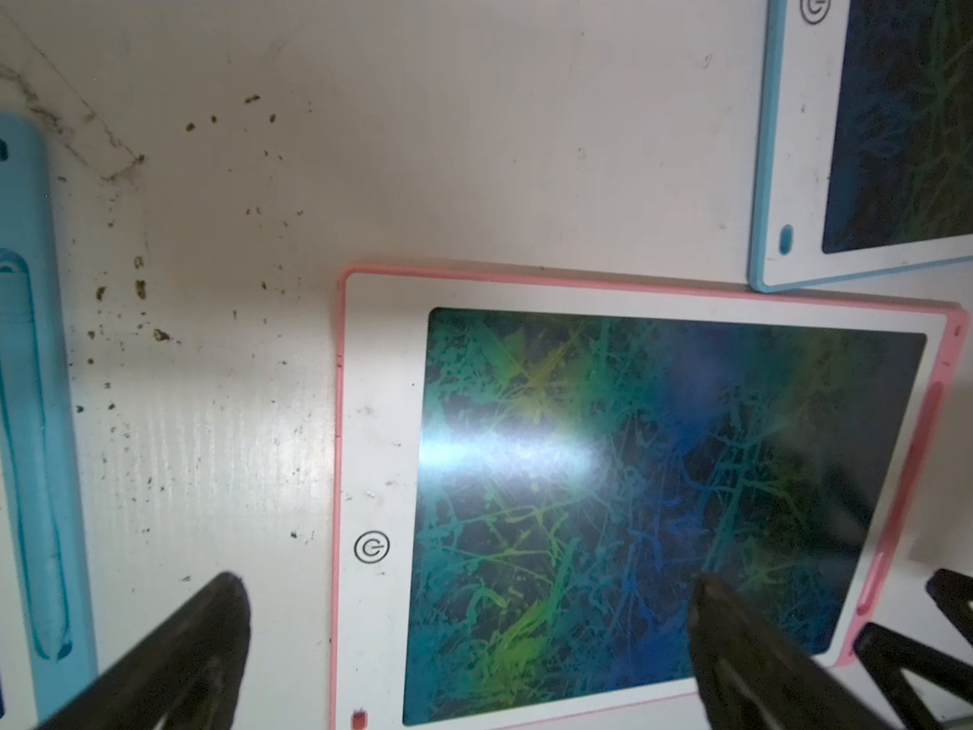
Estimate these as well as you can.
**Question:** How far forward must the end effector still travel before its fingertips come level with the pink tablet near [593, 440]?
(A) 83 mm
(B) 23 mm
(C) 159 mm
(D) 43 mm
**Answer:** A

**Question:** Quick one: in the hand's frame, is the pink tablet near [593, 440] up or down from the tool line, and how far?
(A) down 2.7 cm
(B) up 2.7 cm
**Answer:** A

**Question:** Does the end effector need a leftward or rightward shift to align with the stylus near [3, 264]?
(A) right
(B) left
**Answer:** B

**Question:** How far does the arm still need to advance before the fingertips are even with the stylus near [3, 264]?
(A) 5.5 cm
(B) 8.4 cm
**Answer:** A

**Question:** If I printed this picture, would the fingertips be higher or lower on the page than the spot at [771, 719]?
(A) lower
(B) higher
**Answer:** B

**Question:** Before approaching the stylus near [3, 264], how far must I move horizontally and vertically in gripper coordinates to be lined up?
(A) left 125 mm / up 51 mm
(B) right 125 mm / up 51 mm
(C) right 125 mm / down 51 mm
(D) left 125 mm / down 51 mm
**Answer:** A

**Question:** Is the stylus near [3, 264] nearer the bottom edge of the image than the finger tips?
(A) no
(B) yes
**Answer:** A

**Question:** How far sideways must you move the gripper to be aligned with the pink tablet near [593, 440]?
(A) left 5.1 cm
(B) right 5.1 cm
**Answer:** B

